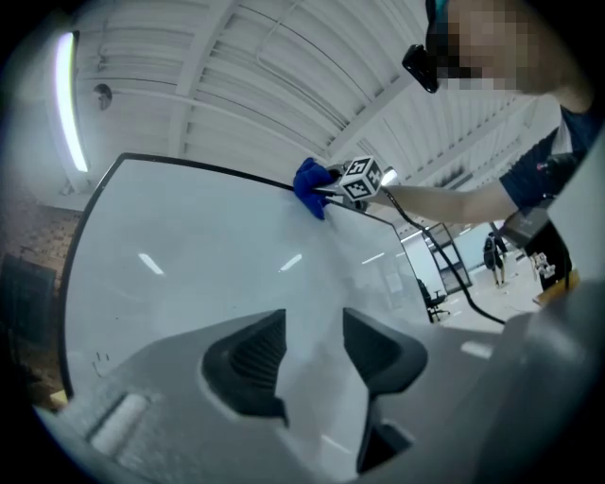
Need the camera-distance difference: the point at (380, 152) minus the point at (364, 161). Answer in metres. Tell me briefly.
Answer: by 1.41 meters
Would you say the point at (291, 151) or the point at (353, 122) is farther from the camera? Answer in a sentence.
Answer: My answer is the point at (291, 151).
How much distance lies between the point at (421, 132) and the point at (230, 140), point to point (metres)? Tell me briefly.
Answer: Approximately 2.43 meters.
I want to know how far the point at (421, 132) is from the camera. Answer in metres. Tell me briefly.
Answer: Estimated at 1.39 meters.
